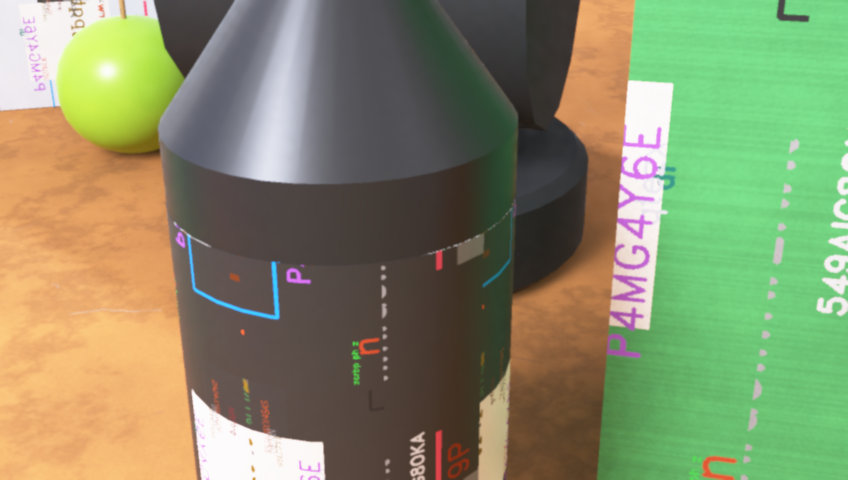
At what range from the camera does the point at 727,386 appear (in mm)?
246

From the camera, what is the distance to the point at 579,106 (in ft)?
1.787

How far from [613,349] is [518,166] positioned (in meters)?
0.140

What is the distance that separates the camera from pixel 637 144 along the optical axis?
0.227 metres

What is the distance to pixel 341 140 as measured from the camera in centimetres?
18.4

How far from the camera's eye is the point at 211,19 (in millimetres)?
344

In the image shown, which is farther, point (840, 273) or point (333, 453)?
point (840, 273)

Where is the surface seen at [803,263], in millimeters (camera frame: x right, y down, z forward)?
(79, 5, 230)

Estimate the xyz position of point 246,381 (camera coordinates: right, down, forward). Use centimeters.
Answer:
(-3.3, 2.6, 20.4)

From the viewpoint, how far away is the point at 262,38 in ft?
0.622

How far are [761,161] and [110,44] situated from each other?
31.1cm

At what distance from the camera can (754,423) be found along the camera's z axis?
0.815 ft

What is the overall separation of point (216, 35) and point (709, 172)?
102 millimetres

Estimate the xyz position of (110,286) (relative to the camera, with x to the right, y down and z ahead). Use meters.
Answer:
(-0.106, 0.016, 0.375)

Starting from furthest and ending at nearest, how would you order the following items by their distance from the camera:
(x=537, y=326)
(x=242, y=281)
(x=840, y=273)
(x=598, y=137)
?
(x=598, y=137)
(x=537, y=326)
(x=840, y=273)
(x=242, y=281)

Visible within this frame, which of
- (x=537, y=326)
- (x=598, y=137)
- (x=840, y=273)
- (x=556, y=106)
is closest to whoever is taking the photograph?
(x=840, y=273)

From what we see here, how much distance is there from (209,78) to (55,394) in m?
0.156

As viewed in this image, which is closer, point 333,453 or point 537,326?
point 333,453

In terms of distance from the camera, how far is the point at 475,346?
20.9 centimetres

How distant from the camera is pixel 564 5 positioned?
0.377m

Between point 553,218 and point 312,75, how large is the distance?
0.191 meters

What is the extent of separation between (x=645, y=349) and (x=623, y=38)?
44.1 centimetres

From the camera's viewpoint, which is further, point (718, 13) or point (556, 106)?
point (556, 106)
